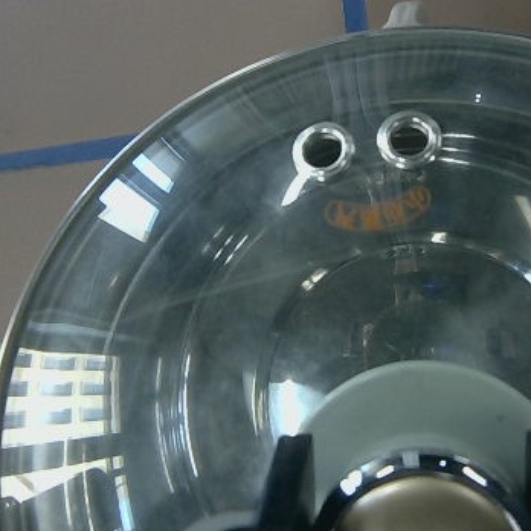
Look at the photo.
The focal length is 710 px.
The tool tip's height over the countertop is 16.2 cm.
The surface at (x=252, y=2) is 0.0 cm above the countertop.
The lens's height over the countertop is 32.4 cm.
